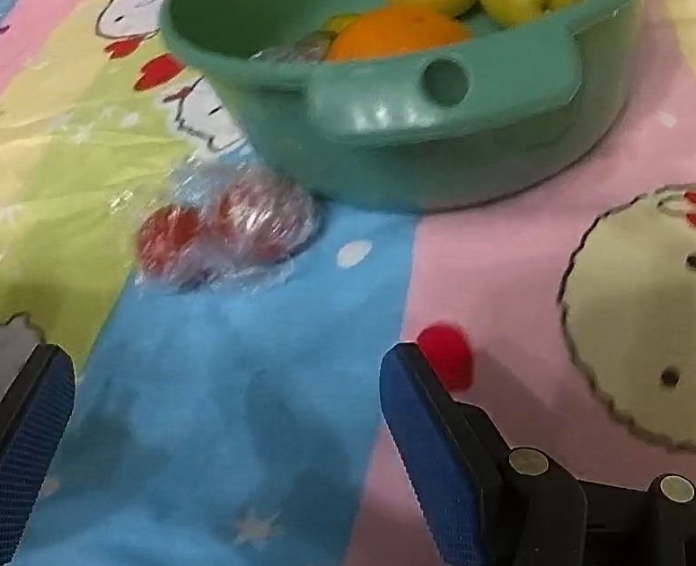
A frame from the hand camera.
What's the depth of pixel 619,92 in this frame? (in inches)
about 6.7 inches
I'd like the distance from the camera to pixel 37,62. (in inches)
about 16.0 inches
depth from camera for pixel 225,445
(in inches)
about 6.5 inches
Is pixel 180,226 less than 4 inches away from where the picture was taken?
no
